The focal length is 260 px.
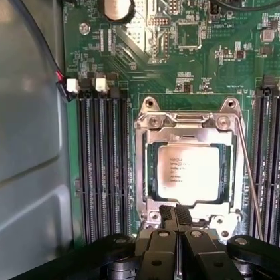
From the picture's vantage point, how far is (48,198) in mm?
183

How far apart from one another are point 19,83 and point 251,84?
14.3 cm

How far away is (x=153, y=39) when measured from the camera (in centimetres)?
17.8

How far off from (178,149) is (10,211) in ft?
0.350

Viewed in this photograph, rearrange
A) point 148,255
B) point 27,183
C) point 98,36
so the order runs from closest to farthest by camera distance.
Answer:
point 148,255
point 27,183
point 98,36

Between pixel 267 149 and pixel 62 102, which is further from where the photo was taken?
pixel 62 102

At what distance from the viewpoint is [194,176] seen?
179mm

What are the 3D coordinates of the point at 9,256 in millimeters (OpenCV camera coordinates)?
(-69, 62, 143)

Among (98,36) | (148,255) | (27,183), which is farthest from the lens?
(98,36)

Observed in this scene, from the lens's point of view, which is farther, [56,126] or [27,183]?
[56,126]

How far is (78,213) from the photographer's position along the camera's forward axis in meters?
0.211

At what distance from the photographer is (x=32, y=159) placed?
16.4 cm

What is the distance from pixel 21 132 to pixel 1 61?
4.0cm

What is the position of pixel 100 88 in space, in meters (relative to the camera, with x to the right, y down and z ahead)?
(-0.025, -0.034, 0.172)

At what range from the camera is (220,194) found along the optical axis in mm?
178

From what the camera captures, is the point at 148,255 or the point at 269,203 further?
the point at 269,203

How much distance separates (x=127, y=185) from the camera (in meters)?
0.196

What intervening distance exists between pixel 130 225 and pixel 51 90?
0.116 meters

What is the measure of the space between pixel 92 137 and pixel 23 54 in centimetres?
7.2

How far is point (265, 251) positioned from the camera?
0.302 ft

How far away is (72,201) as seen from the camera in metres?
0.211

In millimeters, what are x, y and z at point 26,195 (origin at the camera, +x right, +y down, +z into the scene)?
(-67, 33, 159)

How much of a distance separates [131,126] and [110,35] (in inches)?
2.57
